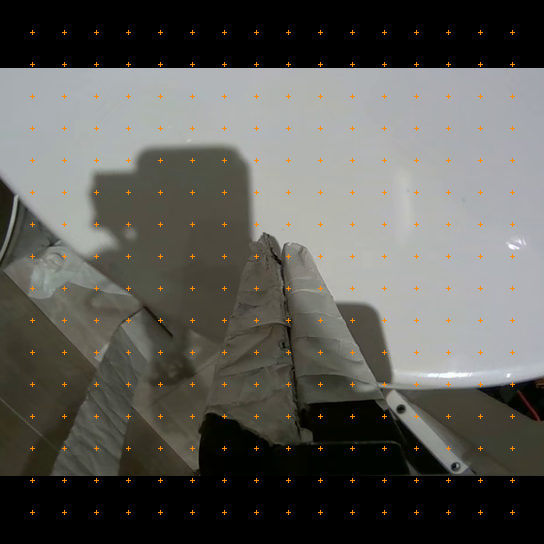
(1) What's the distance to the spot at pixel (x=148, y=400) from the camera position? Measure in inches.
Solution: 35.0 inches from the camera.
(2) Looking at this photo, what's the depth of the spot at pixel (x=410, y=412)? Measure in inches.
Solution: 17.5 inches, roughly.
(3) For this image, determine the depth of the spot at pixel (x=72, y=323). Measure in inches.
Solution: About 31.4 inches.
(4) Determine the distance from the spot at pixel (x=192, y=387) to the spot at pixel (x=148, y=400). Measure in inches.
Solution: About 4.4 inches apart.
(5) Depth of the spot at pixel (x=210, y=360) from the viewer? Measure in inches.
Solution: The spot at pixel (x=210, y=360) sits about 35.2 inches away.
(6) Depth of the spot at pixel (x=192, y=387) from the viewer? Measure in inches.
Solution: Depth: 35.5 inches.
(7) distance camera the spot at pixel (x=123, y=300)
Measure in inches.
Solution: About 32.2 inches.
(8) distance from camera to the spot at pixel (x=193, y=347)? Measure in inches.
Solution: Its depth is about 34.5 inches.
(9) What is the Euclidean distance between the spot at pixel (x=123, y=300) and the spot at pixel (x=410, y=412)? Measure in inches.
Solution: Somewhere around 24.5 inches.
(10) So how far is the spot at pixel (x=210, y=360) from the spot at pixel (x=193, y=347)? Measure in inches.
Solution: Best guess: 2.1 inches.
